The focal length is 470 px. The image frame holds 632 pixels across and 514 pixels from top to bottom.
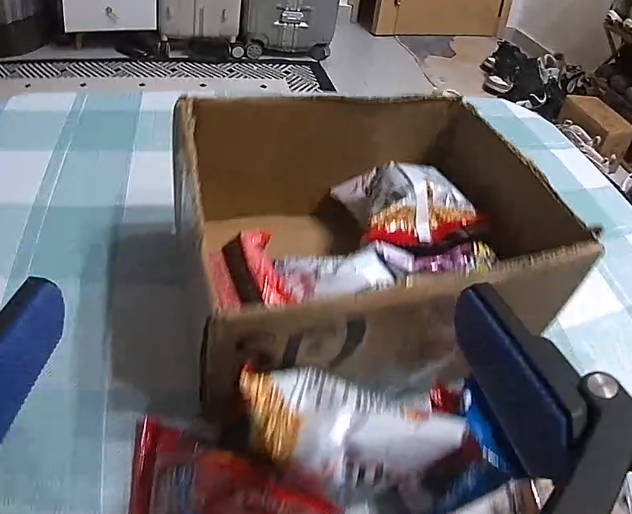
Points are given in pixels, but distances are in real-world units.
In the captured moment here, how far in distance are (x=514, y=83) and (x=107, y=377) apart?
1.913 metres

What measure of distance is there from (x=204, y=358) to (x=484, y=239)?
0.638ft

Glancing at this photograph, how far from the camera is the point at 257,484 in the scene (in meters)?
0.160

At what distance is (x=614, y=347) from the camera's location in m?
0.307

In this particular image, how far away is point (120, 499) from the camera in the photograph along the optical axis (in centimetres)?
20.0

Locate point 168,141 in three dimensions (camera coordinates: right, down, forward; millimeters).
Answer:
(-138, -105, 412)

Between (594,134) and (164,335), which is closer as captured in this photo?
(164,335)

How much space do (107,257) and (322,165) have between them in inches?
6.45

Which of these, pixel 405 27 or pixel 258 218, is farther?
pixel 405 27

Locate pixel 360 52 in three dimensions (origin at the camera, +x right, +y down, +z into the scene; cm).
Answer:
(20.8, -86.6, 187.4)

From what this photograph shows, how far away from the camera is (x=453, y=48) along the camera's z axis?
214.5cm

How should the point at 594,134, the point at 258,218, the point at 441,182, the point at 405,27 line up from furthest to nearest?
the point at 405,27 > the point at 594,134 > the point at 258,218 > the point at 441,182

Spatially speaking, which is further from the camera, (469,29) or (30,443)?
(469,29)

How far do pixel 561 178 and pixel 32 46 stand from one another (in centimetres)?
178.7

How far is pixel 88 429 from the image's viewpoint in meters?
0.221

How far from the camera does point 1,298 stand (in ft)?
0.855

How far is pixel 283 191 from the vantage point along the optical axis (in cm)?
32.1

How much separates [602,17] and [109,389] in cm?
248.7

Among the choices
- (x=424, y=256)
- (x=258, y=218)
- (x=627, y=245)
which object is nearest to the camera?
(x=424, y=256)

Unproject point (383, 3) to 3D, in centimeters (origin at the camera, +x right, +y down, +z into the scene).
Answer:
(34.2, -115.6, 194.5)

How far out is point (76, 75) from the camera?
1.356 meters

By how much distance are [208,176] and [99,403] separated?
0.157 meters

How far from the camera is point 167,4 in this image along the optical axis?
1409 millimetres
